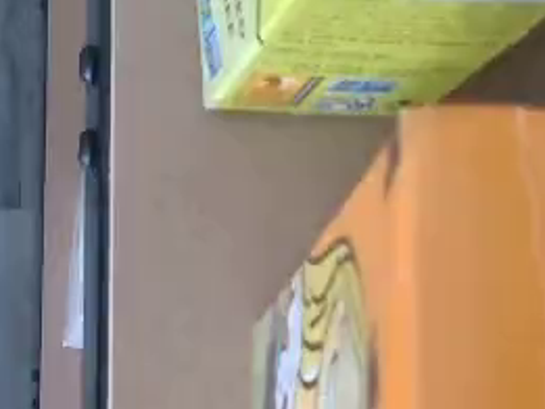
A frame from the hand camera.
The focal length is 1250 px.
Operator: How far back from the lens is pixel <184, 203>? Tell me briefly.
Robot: Seen from the camera, pixel <184, 203> lies at a depth of 26.3 cm.
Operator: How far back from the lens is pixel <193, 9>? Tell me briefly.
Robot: Seen from the camera, pixel <193, 9> lies at a depth of 27.4 cm.
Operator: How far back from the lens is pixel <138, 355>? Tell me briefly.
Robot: Seen from the camera, pixel <138, 355> lies at a depth of 25.4 cm.
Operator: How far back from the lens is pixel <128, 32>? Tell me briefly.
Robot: Seen from the camera, pixel <128, 32> lies at a depth of 27.0 cm.
